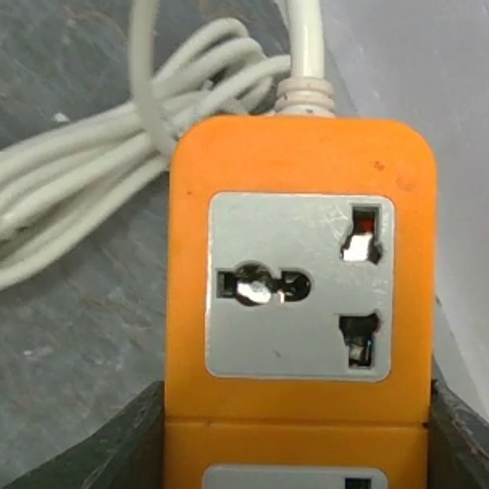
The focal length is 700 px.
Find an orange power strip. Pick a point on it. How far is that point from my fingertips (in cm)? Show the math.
Where the fingertips would meet: at (297, 394), depth ≈ 15.0 cm
Orange power strip: at (300, 191), depth ≈ 12.4 cm
Forward = object depth - fingertip depth = 12.4 - 15.0 = -2.6 cm
Right of the fingertips ≈ 0.1 cm
Down from the fingertips ≈ -3.9 cm
Total distance = √(forward² + right² + down²) = √((-2.6)² + 0.1² + (-3.9)²) = 4.7 cm
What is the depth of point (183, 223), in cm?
12.4
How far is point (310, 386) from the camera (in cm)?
12.4
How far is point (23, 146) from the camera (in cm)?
23.6
